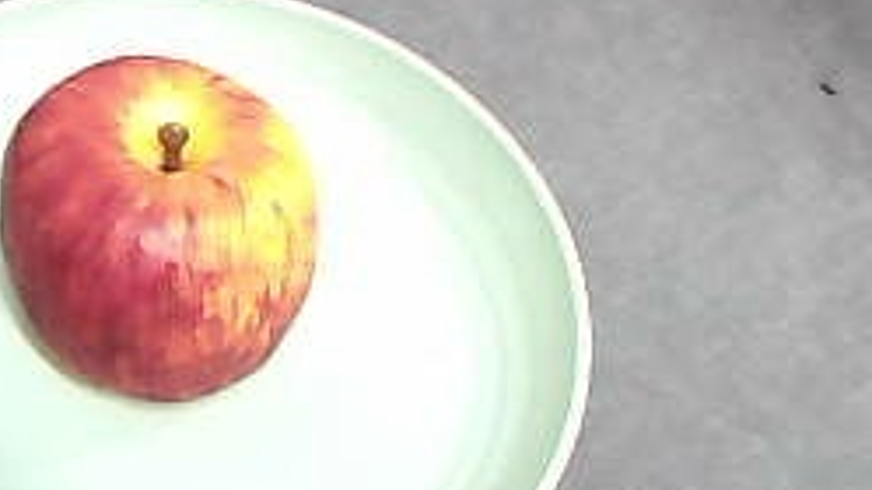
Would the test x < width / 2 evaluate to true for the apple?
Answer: Yes
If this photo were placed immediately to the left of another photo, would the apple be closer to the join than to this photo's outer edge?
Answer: No
